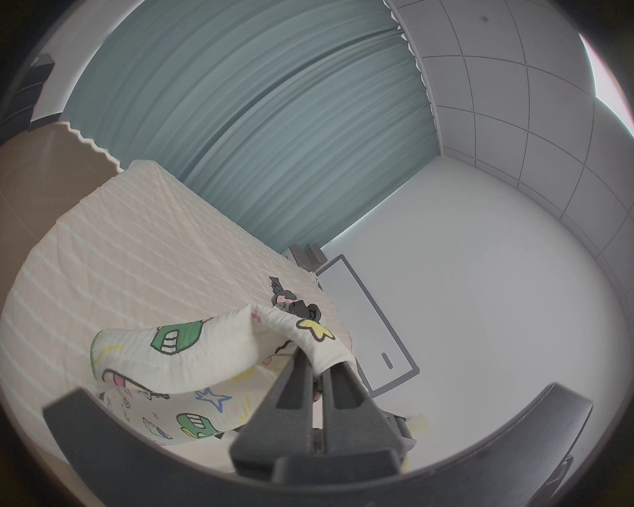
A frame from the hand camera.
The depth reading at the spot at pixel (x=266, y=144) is 1.26 m.
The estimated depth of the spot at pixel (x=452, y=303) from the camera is 1.18 m.
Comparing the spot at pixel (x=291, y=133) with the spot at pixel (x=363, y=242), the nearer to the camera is the spot at pixel (x=291, y=133).
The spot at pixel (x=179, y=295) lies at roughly 0.54 m from the camera.
